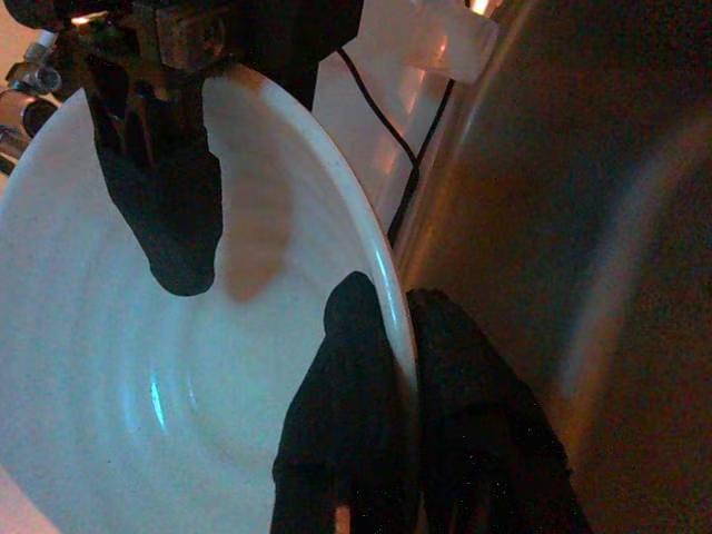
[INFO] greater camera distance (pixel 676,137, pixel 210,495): pixel 676,137
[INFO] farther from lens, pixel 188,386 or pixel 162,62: pixel 188,386
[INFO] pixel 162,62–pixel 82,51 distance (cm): 2.3
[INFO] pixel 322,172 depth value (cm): 9.6
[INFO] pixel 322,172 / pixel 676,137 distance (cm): 36.6
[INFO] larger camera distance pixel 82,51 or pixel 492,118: pixel 492,118
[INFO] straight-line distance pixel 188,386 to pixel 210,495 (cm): 3.7
